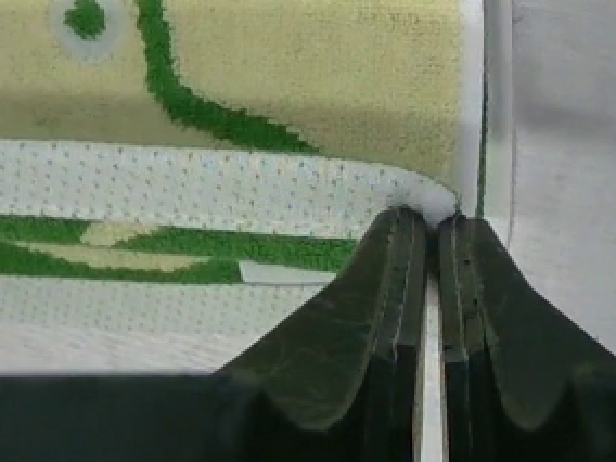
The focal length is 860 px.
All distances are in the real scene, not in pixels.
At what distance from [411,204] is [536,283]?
0.07m

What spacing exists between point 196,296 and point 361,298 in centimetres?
14.5

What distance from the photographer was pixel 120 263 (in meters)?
0.24

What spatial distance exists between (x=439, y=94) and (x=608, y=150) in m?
0.04

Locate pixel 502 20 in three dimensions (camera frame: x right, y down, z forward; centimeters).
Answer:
(4.3, -4.7, 18.4)

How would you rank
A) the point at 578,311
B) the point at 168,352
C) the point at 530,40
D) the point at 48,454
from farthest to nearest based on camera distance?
1. the point at 168,352
2. the point at 578,311
3. the point at 530,40
4. the point at 48,454

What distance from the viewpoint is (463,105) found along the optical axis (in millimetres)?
190

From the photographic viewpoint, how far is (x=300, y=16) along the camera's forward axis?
0.646ft

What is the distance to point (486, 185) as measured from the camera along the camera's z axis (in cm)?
20.5

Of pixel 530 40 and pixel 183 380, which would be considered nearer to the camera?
pixel 183 380

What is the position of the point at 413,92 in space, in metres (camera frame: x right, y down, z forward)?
(0.024, -0.032, 0.193)

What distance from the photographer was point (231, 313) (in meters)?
0.24

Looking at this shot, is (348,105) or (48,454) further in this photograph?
(348,105)

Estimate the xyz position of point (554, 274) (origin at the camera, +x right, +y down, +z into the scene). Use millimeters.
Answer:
(61, 11, 210)

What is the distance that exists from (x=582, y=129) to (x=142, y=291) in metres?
0.13

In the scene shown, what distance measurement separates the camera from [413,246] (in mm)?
124

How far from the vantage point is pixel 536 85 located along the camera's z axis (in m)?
0.19

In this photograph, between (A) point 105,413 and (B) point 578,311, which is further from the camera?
(B) point 578,311

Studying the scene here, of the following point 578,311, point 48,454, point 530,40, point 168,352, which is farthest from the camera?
point 168,352

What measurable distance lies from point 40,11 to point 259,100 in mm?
60

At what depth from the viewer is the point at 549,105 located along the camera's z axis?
0.623 feet

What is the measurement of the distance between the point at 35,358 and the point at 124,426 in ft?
0.85

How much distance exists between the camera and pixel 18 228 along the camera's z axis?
237 millimetres
